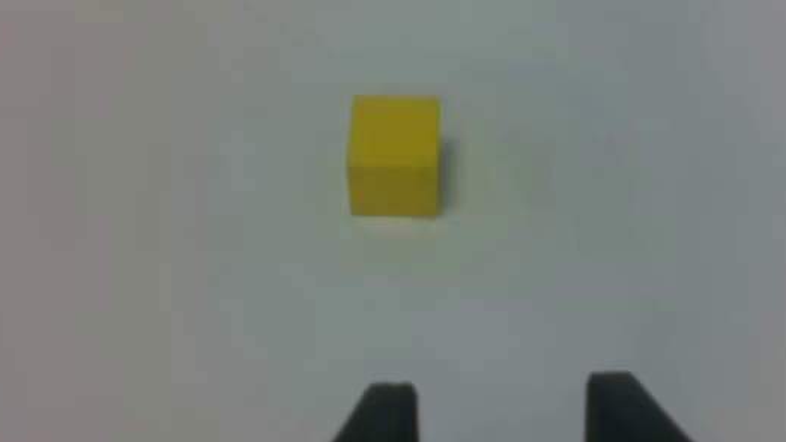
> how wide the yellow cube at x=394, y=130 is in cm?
About 3.9 cm.
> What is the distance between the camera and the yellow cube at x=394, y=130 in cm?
About 40.1 cm.
